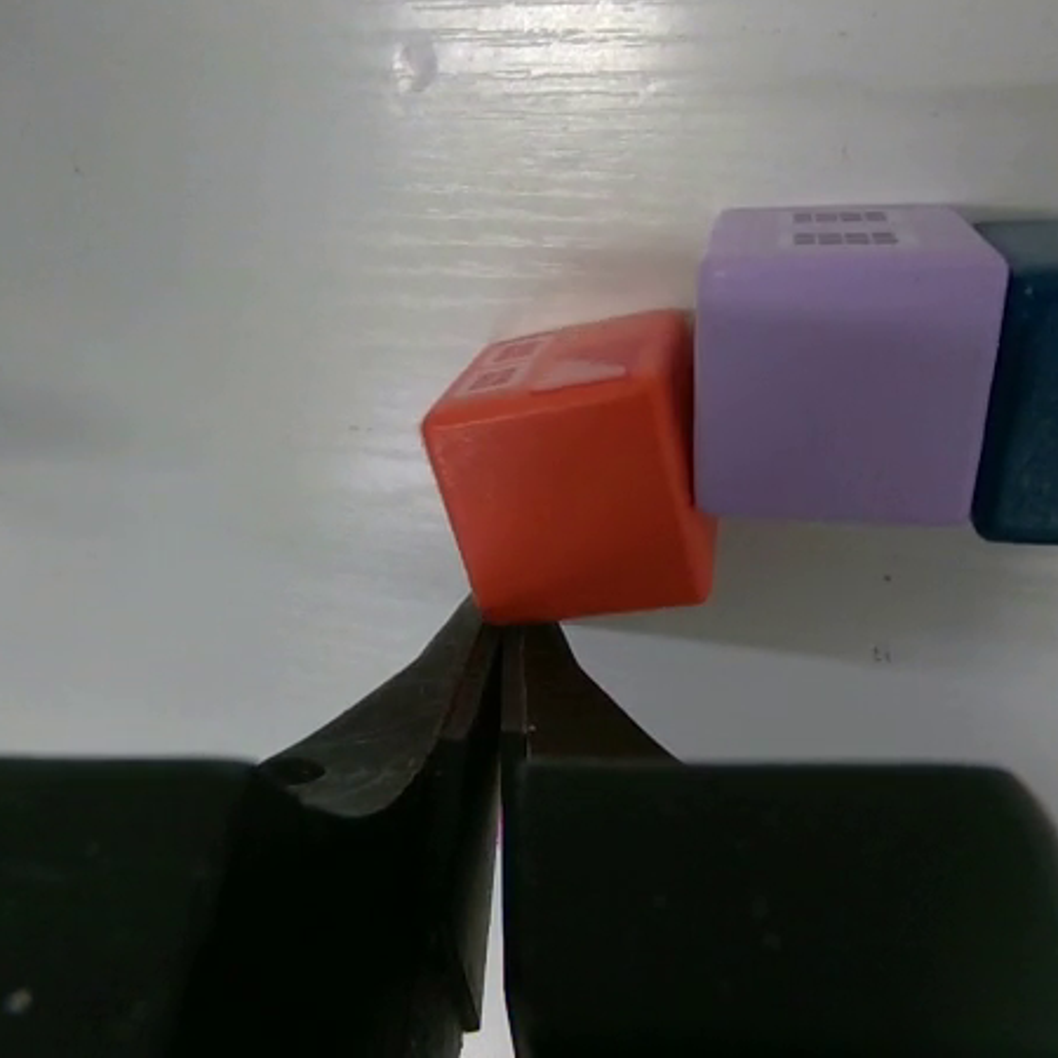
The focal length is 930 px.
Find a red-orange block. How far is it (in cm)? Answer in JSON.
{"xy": [567, 494], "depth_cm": 10.8}
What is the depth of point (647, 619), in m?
0.149
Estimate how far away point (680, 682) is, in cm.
15.3
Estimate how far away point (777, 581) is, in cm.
14.1
